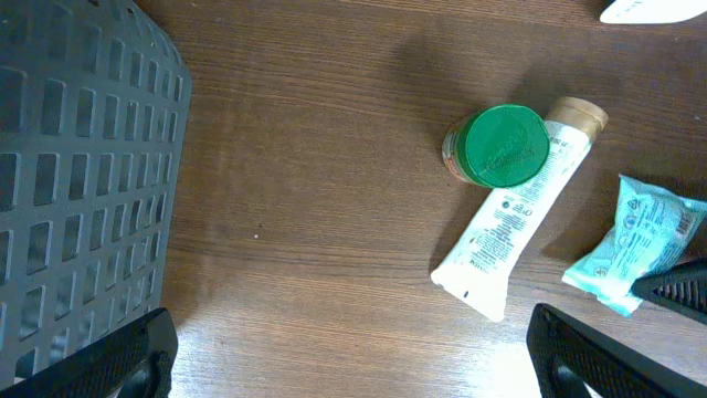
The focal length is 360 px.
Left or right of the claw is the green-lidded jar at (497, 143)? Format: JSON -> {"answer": "right"}
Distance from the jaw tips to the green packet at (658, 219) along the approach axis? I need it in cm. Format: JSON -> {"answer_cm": 20.8}
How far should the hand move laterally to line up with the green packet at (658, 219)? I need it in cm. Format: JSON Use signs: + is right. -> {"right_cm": 27.2}
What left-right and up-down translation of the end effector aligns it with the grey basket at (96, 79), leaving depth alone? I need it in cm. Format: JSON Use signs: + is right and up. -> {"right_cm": -14.7, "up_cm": 4.5}
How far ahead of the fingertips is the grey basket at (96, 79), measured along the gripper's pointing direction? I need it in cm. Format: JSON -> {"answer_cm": 14.1}
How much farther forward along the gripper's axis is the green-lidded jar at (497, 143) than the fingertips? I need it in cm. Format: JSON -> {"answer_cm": 19.7}
